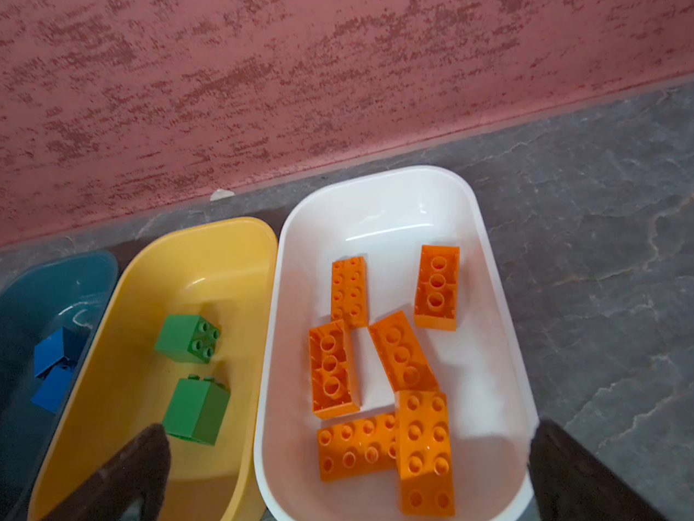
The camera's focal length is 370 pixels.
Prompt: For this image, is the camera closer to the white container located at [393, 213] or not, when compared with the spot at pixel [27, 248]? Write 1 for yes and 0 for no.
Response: 1

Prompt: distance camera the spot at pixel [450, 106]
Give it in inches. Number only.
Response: 16.5

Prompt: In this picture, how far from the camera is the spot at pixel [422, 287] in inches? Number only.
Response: 12.1

